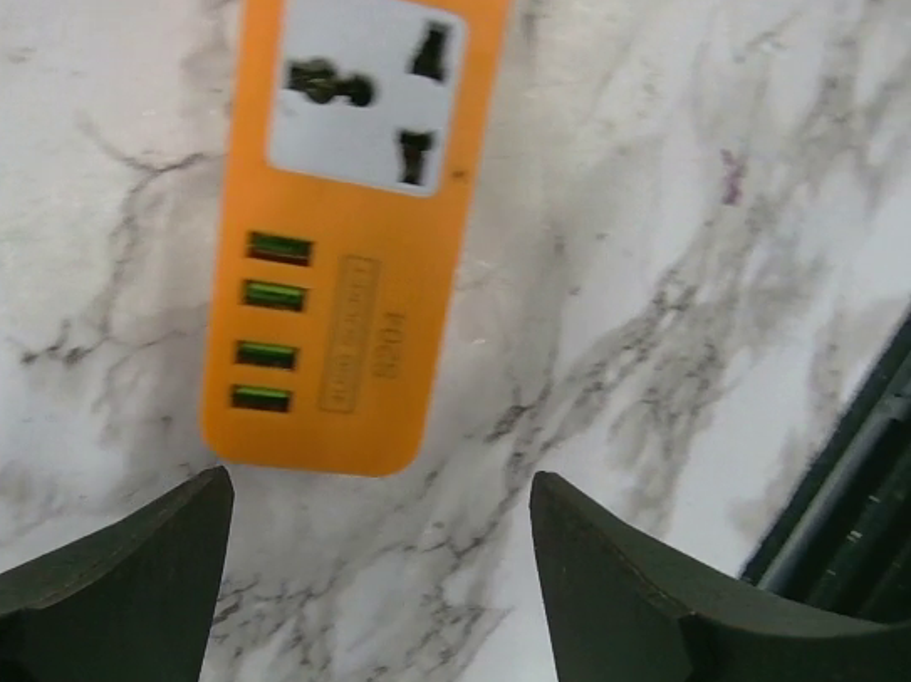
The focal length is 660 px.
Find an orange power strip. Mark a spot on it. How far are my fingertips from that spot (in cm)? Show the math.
Where the fingertips would meet: pixel (380, 488), depth ≈ 14.9 cm
Orange power strip: pixel (361, 99), depth ≈ 12.5 cm
Forward = object depth - fingertip depth = 12.5 - 14.9 = -2.4 cm
Right of the fingertips ≈ -0.3 cm
Down from the fingertips ≈ -7.7 cm
Straight-line distance = √(forward² + right² + down²) = √((-2.4)² + (-0.3)² + (-7.7)²) = 8.1 cm
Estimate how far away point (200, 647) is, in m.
0.129
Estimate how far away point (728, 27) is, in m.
0.163
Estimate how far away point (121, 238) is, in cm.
15.3
